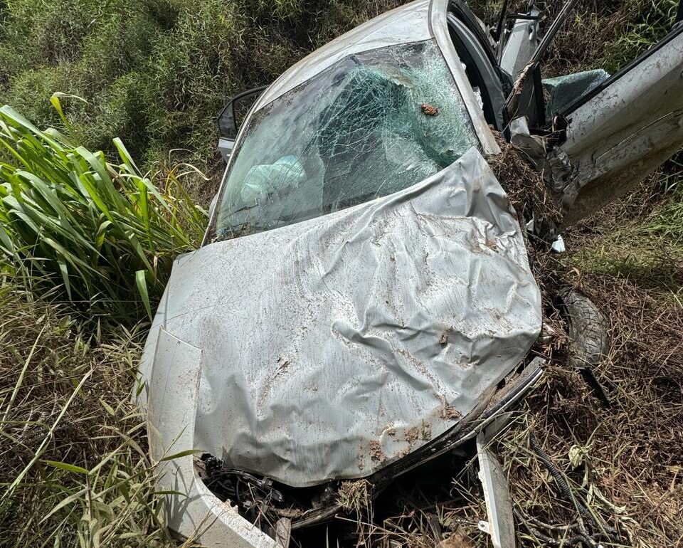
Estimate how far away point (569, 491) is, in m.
1.658
